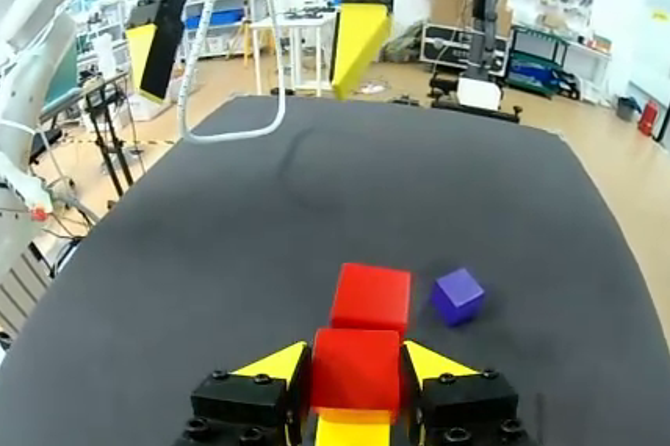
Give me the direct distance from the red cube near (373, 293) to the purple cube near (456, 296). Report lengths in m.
0.130 m
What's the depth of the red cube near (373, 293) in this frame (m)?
0.138 m
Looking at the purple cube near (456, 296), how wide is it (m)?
0.038 m
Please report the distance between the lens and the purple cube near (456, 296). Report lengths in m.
0.247 m
